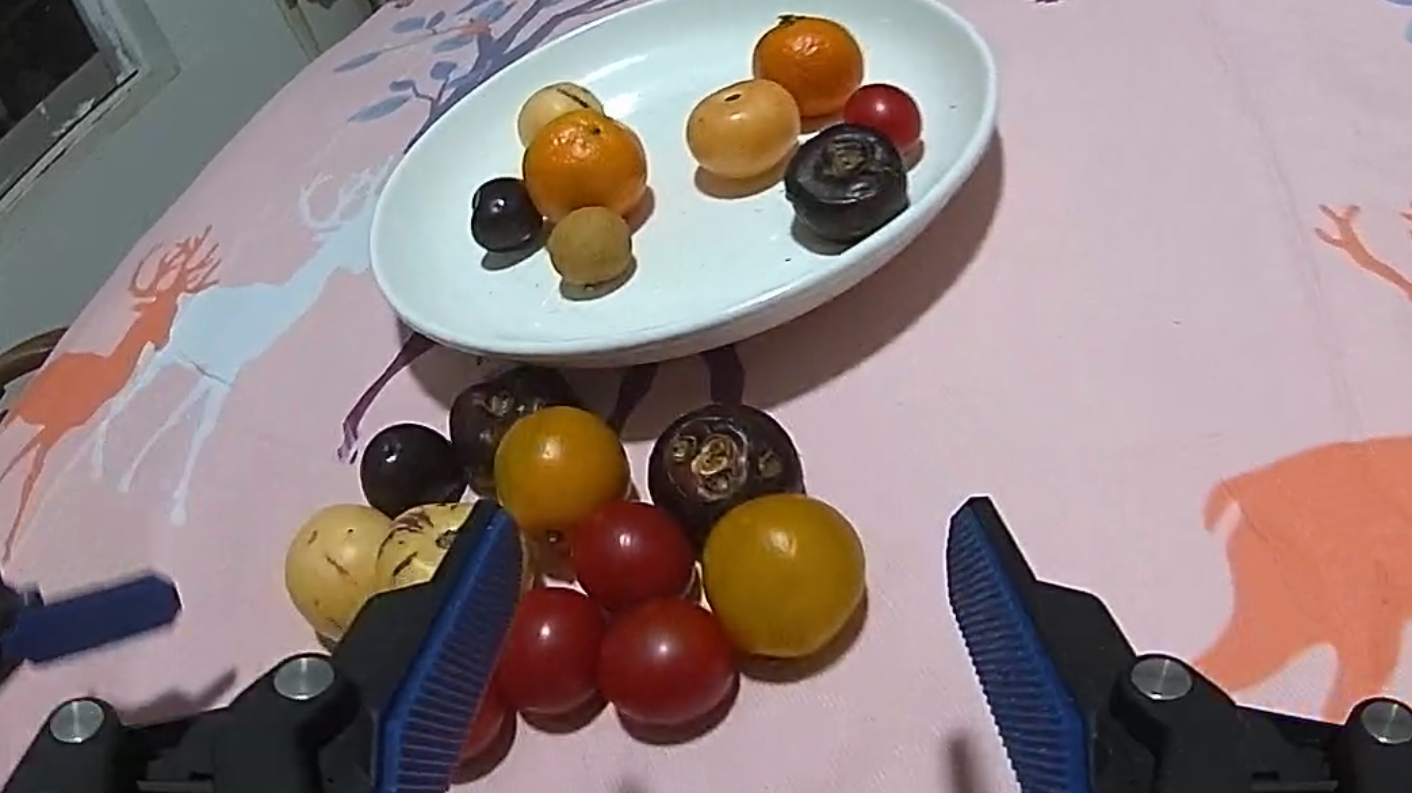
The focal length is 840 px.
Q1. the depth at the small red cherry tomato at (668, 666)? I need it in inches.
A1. 6.7 inches

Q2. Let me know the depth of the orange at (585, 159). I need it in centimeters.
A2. 29.9 centimeters

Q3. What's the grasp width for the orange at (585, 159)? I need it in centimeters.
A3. 4.7 centimeters

